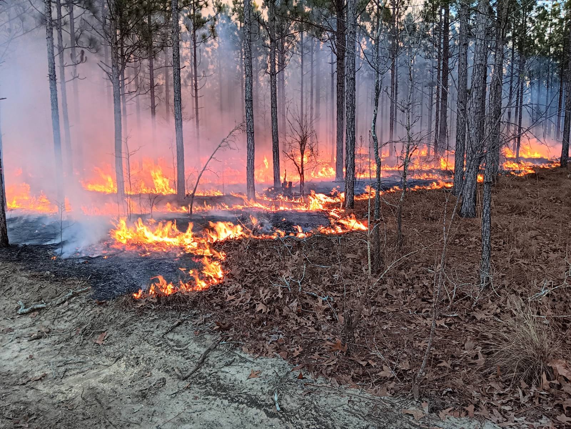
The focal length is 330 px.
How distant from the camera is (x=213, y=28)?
18.2 metres

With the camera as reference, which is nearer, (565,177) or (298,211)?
(298,211)

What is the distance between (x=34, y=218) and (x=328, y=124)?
45.6 metres

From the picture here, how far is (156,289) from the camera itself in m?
6.23

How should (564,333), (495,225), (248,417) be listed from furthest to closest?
(495,225) → (564,333) → (248,417)

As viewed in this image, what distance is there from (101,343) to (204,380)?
1.99 meters

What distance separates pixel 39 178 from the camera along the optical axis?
1744 cm

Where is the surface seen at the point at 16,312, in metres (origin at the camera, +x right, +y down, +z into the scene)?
(-4.71, 1.71, 5.81)

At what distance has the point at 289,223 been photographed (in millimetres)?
9648

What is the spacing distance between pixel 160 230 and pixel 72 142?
1957 centimetres

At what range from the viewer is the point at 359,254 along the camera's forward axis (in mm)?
7184

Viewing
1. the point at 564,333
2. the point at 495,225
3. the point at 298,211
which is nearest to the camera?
the point at 564,333

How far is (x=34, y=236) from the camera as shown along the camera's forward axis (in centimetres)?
925

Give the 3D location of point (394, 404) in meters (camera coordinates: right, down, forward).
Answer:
(1.14, 1.98, 3.46)

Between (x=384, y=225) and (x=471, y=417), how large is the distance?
4956mm

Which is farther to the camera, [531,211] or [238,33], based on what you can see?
[238,33]

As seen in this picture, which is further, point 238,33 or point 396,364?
point 238,33

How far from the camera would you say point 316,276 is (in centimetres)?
638

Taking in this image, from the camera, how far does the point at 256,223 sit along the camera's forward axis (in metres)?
9.05

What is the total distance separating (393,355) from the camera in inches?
166

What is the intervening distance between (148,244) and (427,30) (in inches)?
292

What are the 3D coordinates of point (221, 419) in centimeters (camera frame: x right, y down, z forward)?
(-67, 214, 346)

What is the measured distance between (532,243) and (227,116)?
1589 inches
